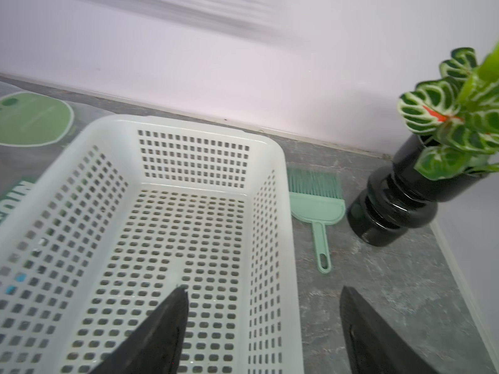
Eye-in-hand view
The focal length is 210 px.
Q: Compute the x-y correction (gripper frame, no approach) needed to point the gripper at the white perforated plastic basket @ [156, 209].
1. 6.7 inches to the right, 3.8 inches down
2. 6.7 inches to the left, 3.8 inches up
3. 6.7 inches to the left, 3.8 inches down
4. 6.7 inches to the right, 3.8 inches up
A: 3
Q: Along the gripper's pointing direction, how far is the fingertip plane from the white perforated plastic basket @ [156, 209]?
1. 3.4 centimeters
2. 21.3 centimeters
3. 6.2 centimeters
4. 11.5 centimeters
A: 2
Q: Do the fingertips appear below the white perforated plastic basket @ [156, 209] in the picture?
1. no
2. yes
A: 2
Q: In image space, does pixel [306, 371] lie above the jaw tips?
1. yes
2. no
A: 2
